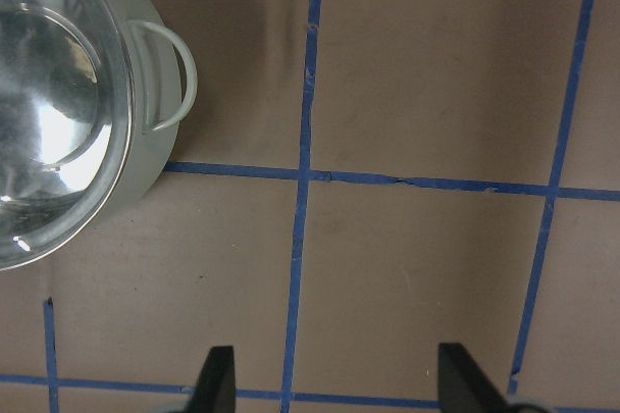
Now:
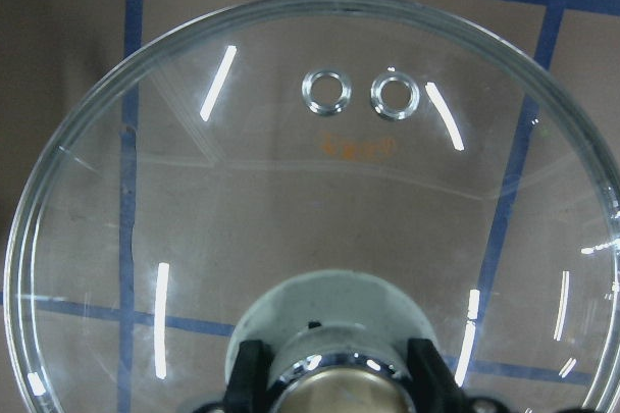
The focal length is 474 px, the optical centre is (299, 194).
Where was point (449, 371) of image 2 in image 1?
on the gripper
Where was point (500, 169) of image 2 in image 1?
[567, 40]
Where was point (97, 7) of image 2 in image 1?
out of view
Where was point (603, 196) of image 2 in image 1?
out of view
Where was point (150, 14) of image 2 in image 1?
out of view
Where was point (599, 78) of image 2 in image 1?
out of view
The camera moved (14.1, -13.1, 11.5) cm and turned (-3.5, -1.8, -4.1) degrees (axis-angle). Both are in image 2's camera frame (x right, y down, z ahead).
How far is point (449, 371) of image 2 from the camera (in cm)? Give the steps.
In image 1: it moves with the camera, so can't triangulate
Estimated depth ≈ 13.1 cm
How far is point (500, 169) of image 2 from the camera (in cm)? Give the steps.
In image 1: (567, 40)
Lens distortion: small
Without the rotation = (567, 40) rotated by (3.5, 1.8, 4.1) degrees = (605, 25)
Parallax in y = 25 - 169 = -144 px
Pixels from centre = 25 - 194 = -169 px
Depth = (focal length · move down - pixels from centre · move ahead) / parallax = (474 · (-13.1) - (-169) · 11.5) / (-144) = (-6209.4 - (-1943.5)) / (-144) = -4265.9 / (-144) = 29.6 cm
